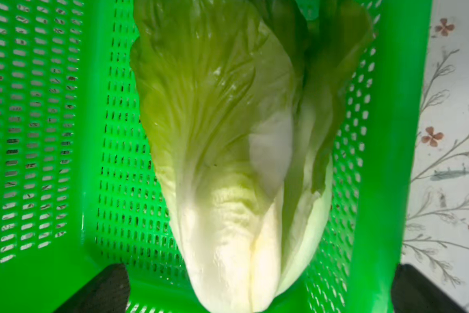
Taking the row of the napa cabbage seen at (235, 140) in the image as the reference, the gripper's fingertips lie below it.
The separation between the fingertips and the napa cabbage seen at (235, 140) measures 0.059 metres.
